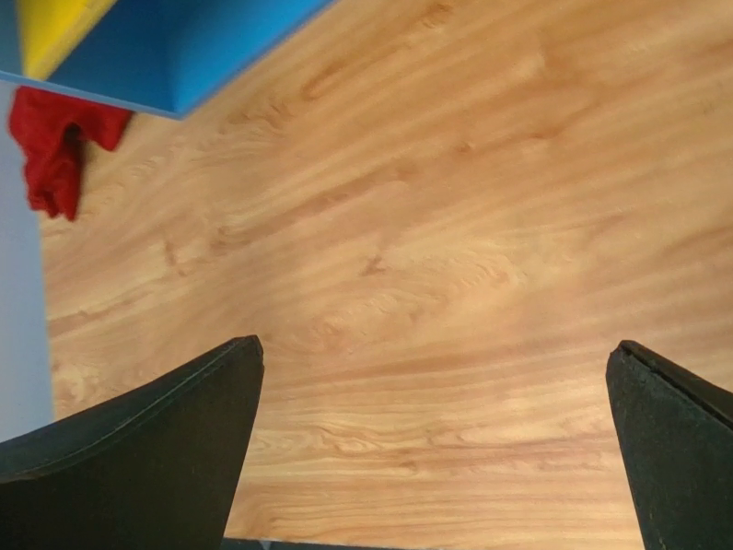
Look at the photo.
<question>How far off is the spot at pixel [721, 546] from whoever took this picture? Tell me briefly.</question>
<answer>I'd say 8 cm.</answer>
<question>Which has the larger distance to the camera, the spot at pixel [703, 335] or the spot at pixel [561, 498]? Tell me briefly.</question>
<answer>The spot at pixel [561, 498] is deeper.</answer>
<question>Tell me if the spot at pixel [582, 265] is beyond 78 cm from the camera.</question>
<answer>No.</answer>
